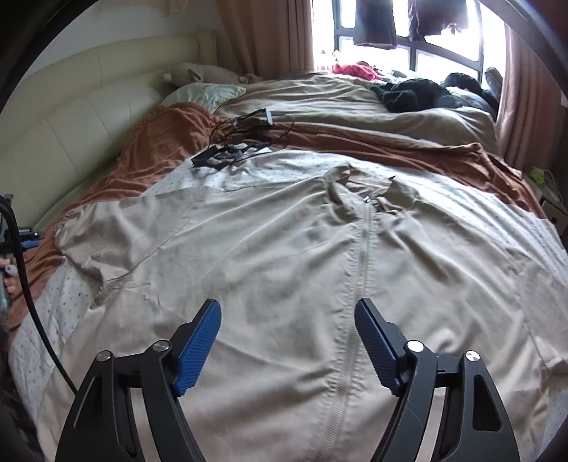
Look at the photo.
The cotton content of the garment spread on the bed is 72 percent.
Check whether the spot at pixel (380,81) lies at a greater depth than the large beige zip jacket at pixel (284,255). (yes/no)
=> yes
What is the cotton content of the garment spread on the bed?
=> 72 percent
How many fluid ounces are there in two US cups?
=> There are 16 US fluid ounces in two US cups.
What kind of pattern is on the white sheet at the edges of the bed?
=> Small grey speckles or print
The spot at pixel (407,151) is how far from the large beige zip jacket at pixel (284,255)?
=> around 53.2 centimetres
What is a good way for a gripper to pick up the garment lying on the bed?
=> Gently pinch a fold of fabric
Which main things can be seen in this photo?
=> A zip-up garment spread on a bed, a padded headboard, bedding, black cables, piled clothes, curtains, a window and two gripper fingers.
